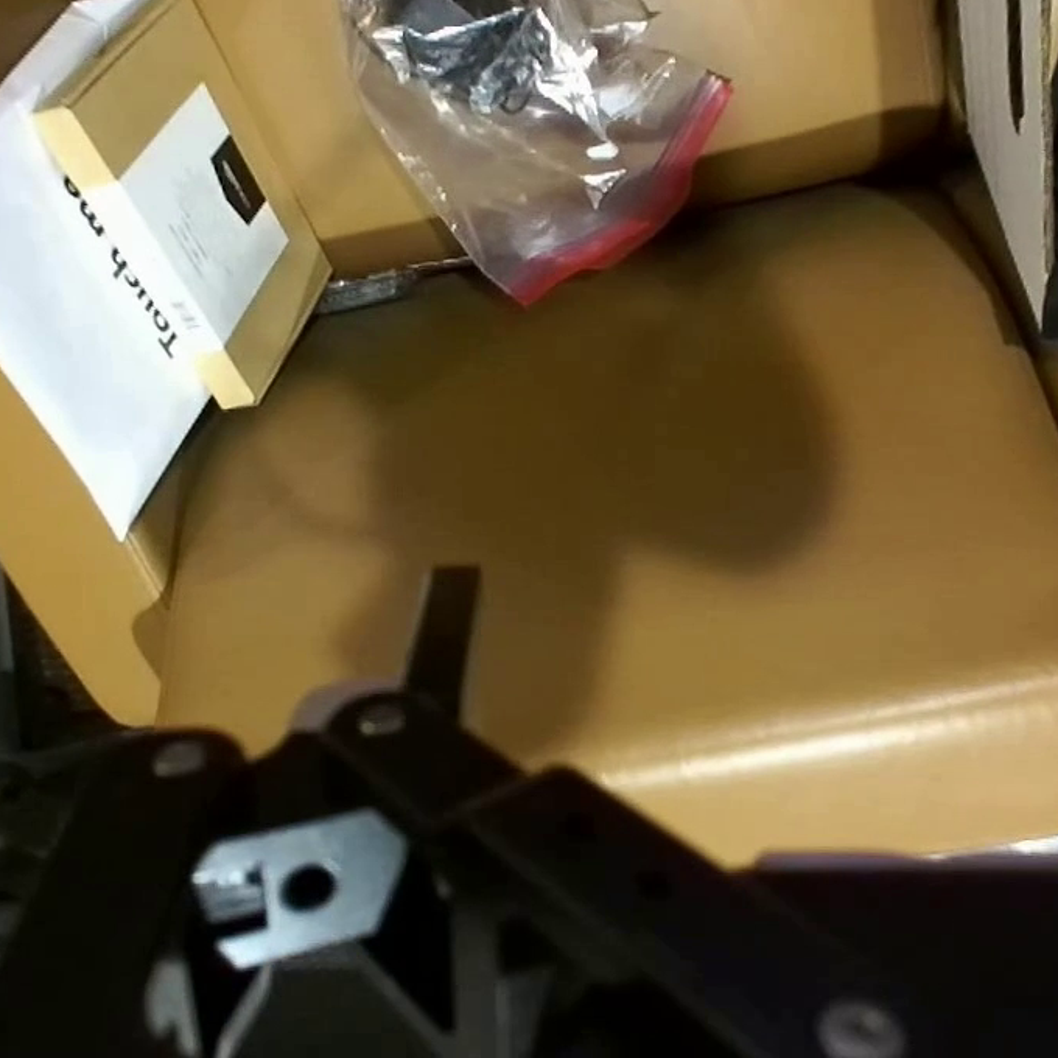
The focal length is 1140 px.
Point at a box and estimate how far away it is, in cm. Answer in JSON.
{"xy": [148, 126], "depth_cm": 71.0}
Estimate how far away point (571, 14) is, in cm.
72.2
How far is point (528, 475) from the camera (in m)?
0.728
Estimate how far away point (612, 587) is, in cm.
65.8
